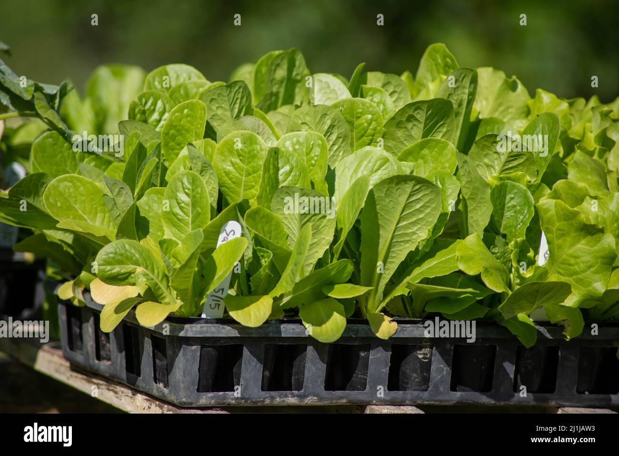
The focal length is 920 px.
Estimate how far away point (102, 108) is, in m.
1.020
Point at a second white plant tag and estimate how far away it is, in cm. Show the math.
Position in the image: (224, 286)
Opposite edges: (212, 318), (233, 220)
Size in pixels = √((233 − 212)² + (318 − 220)²) = 100 px
True size ≈ 7.5 cm
Depth = focal length × true size ÷ size in pixels = 920 × 7.5 ÷ 100 = 69.0 cm
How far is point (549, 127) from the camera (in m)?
0.772
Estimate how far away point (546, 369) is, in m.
0.759
